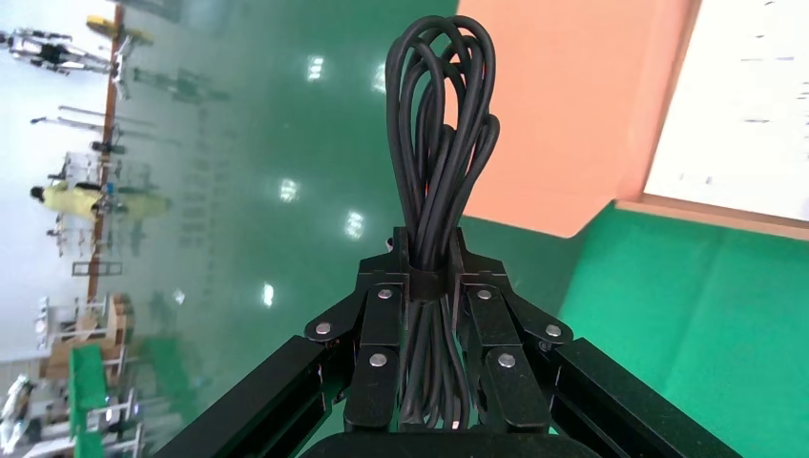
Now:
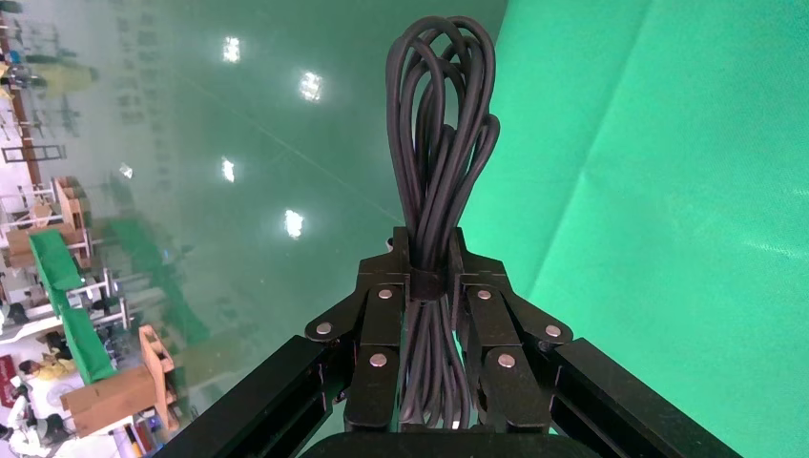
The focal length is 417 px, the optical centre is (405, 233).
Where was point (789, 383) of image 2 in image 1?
out of view
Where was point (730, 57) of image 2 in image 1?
[776, 351]
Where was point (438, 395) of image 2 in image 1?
moved
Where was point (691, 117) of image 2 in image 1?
[749, 394]
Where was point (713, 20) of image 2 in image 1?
[755, 319]
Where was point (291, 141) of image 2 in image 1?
hidden
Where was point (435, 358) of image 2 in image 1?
moved
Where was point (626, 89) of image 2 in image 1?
[684, 356]
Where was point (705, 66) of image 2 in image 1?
[755, 353]
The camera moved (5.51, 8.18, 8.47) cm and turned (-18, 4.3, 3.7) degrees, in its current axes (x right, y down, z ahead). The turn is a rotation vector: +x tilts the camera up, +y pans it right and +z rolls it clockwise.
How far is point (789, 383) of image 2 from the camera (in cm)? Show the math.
Match in image 1: out of view, so can't triangulate
Estimated depth ≈ 29.2 cm
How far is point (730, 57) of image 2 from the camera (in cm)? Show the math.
Match in image 1: (776, 351)
Lens distortion: small
Without the rotation = (776, 351) rotated by (18, -4.3, -3.7) degrees = (716, 193)
Disparity in y = 193 − 57 = 136 px
Pixels from centre = 193 − 233 = -40 px
Depth = (focal length × move down − pixels from centre × move ahead) / disparity = (417 × 8.18 − (-40) × 8.47) / 136 = (3411.06 − (-338.8)) / 136 = 3749.86 / 136 = 27.6 cm
